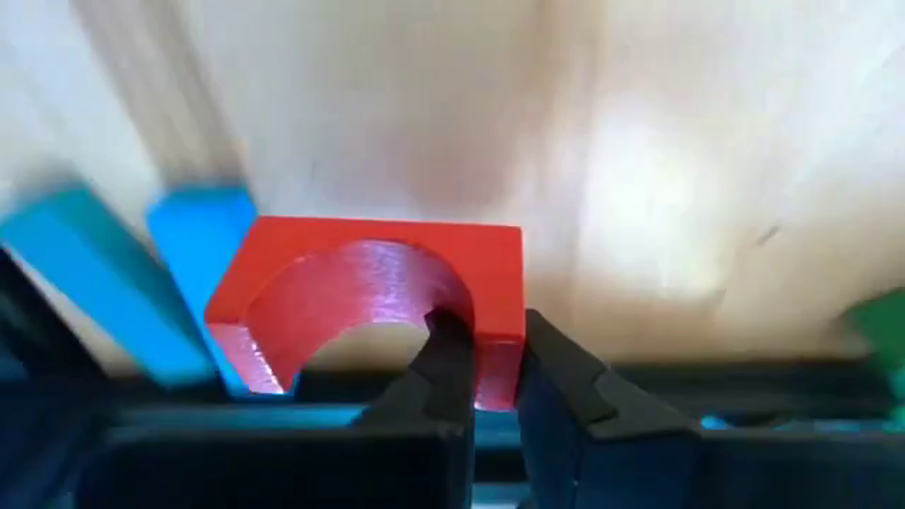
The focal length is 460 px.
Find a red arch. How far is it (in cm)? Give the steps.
Location: (494, 359)
Opposite edges: (211, 296), (525, 320)
Size in the image = sqrt((525 - 211)^2 + (320 - 296)^2) = 315 px
Actual size: about 5.9 cm
Depth = focal length * actual size / size in the image = 460 * 5.9 / 315 = 8.6 cm
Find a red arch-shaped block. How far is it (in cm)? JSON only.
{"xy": [369, 306], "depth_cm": 10.8}
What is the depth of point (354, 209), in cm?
13.1
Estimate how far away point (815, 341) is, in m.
0.15
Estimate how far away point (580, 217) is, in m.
0.13
